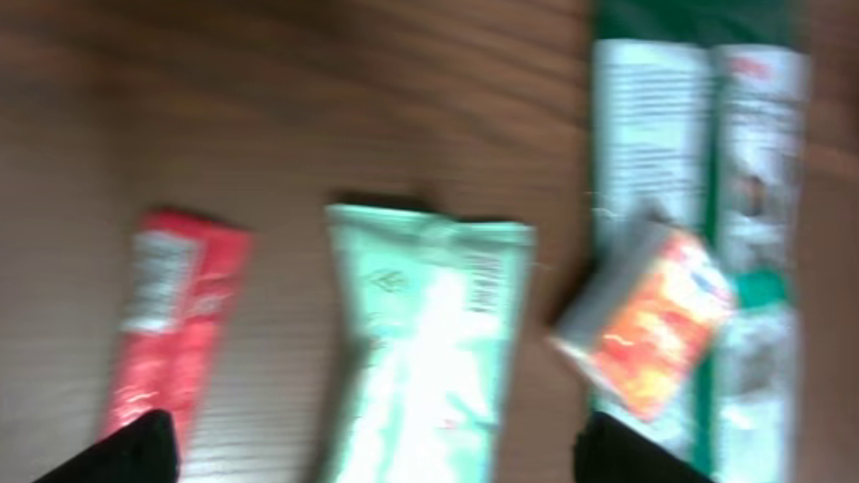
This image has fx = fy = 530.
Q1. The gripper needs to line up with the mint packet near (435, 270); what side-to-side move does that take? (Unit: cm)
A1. Right: 2.4 centimetres

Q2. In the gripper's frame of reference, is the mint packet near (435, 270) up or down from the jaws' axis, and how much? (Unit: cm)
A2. Down: 2.0 centimetres

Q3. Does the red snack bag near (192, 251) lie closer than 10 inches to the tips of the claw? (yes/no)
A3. Yes

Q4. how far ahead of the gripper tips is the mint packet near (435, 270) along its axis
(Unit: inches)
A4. Approximately 4.1 inches

